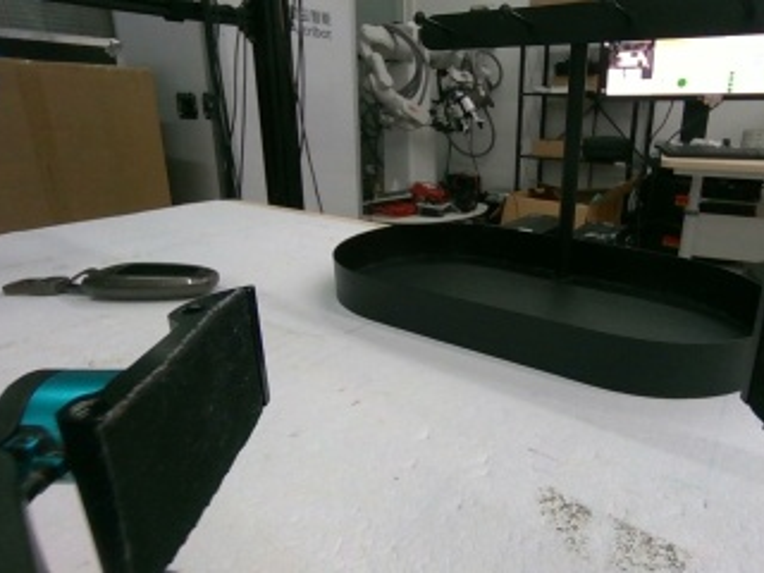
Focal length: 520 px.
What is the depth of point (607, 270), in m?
0.392
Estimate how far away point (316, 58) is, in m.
2.387
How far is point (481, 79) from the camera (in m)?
3.291
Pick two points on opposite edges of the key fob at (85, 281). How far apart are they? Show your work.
Actual span ≈ 16.0 cm
Edges: (10, 281), (218, 281)
Apparent span = 218 - 10 = 208 px
